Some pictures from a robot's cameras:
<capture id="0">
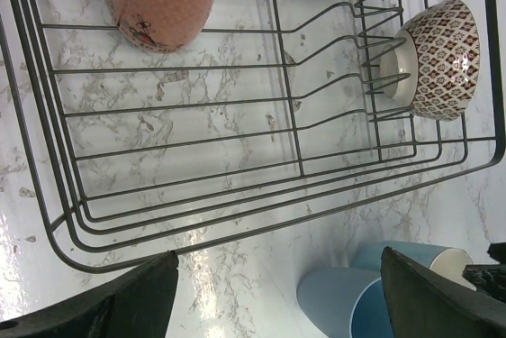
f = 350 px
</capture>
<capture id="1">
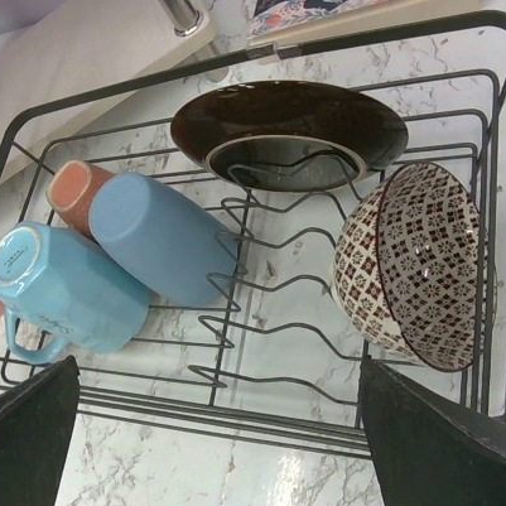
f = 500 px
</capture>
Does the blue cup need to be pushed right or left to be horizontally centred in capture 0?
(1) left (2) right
(1)

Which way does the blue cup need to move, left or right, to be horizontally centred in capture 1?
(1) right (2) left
(1)

